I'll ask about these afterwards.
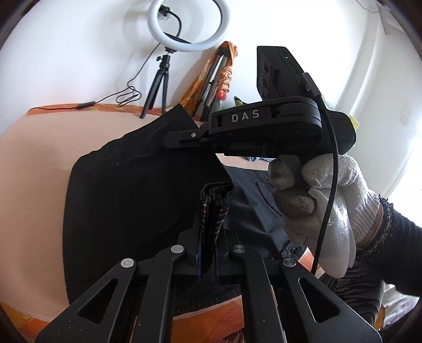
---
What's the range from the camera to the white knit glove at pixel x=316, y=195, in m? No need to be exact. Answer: Its depth is about 0.12 m.
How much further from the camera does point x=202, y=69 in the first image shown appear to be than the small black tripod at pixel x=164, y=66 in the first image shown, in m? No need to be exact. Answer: Roughly 0.09 m.
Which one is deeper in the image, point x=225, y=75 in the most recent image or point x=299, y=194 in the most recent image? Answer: Point x=225, y=75 in the most recent image sits farther back.
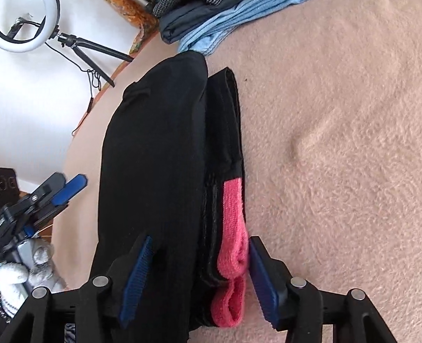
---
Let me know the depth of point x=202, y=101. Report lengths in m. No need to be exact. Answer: It's about 0.16 m away.
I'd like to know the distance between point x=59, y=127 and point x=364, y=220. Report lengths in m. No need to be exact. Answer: I get 1.05 m.
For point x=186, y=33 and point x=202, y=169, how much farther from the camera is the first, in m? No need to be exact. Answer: My estimate is 0.07 m.
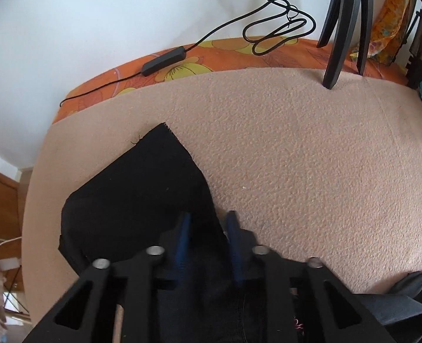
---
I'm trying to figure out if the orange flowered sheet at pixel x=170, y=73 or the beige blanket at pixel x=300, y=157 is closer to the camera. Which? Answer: The beige blanket is closer.
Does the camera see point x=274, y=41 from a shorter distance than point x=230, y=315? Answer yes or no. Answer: no
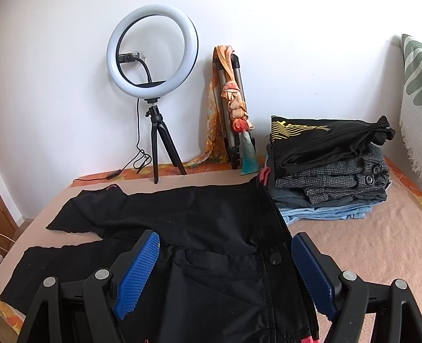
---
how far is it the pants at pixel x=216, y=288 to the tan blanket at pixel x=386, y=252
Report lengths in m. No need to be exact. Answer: About 0.27 m, straight-line.
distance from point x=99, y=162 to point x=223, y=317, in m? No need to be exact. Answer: Just about 0.71 m.
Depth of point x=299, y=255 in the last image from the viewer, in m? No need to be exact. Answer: The depth is 0.09 m.
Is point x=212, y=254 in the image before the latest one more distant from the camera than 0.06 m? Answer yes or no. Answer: yes
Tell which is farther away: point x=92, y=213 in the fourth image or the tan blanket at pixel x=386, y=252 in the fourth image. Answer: That would be point x=92, y=213 in the fourth image.
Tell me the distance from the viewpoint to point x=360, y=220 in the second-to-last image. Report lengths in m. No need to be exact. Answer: 0.11 m.
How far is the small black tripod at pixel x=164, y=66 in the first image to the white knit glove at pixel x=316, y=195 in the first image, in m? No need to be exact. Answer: About 0.48 m apart.
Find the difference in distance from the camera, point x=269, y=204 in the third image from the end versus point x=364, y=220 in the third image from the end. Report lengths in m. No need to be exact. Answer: 0.04 m more distance.
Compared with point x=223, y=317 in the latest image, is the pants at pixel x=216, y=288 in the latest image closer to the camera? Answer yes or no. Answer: no
